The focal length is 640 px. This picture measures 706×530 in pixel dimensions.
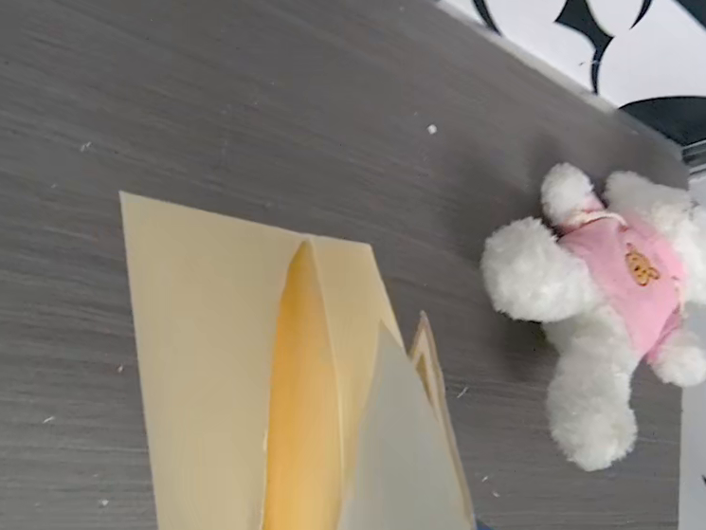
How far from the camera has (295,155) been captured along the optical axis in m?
0.484

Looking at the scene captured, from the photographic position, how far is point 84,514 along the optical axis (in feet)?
1.262

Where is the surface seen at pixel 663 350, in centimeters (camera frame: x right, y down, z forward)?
(28.5, 7.3, 53.6)

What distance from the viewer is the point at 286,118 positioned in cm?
48.6

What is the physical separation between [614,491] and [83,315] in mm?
511

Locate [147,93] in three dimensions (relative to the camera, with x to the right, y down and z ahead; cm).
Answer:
(-12.5, -10.2, 43.7)

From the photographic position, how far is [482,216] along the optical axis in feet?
1.879

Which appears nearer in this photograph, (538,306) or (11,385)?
(11,385)

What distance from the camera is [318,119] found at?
0.500m

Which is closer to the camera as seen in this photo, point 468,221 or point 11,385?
point 11,385

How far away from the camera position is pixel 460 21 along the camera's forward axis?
1.981 ft

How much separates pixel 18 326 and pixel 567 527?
0.473 metres

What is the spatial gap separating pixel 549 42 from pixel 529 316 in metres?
0.308

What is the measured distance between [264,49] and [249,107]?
4.6cm

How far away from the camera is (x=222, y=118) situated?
461 millimetres

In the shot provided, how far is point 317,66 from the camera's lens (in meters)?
0.508
